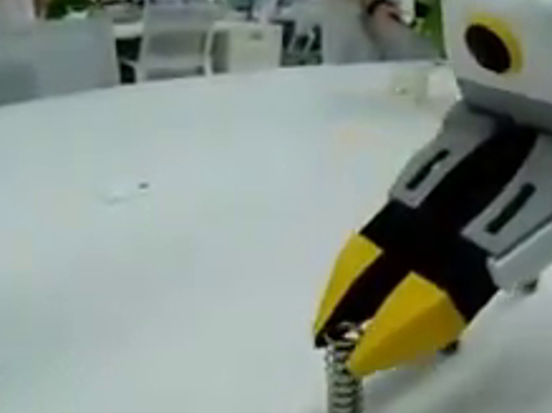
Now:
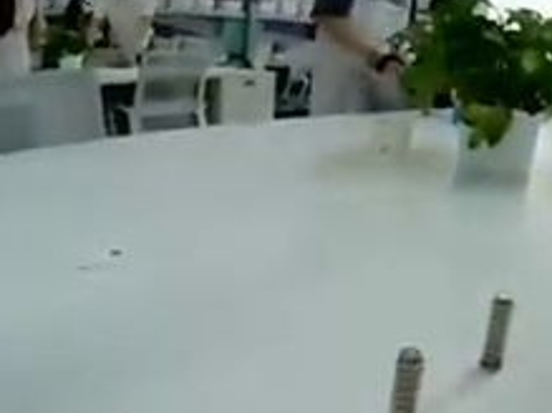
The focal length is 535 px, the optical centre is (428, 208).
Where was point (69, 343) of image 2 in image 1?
[96, 273]
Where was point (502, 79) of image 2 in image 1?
hidden
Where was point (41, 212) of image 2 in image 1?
[58, 155]
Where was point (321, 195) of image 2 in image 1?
[339, 135]
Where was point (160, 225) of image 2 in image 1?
[180, 163]
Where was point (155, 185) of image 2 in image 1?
[171, 127]
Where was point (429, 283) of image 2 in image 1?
hidden
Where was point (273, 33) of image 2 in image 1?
out of view
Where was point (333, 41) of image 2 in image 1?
out of view
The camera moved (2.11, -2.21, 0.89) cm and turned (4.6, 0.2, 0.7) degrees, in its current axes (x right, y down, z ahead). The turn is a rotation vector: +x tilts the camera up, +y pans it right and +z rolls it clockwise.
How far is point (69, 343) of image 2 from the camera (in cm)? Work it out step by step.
In image 1: (96, 273)
Lens distortion: too large to triangulate
Depth by eye ≈ 31.5 cm
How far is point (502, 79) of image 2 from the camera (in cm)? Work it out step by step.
In image 1: hidden, so can't triangulate
Depth by eye ≈ 86.3 cm
